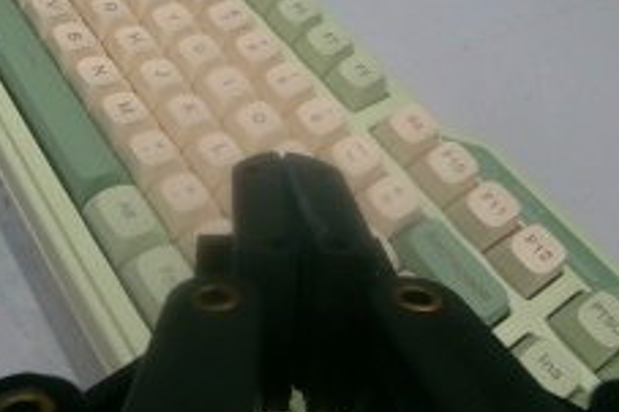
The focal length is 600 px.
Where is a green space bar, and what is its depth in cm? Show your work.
Location: (88, 167)
Edges: (12, 91), (53, 64)
Apparent size = √((53 - 12)² + (91 - 64)²) = 49 px
Physical size ≈ 1.6 cm
Distance from the camera = focal length × physical size / apparent size = 600 × 1.6 / 49 = 19.6 cm
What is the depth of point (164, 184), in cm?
17.9
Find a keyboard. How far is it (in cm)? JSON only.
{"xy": [148, 58], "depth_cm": 21.3}
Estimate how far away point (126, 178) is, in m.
0.182
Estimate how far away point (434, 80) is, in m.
0.287
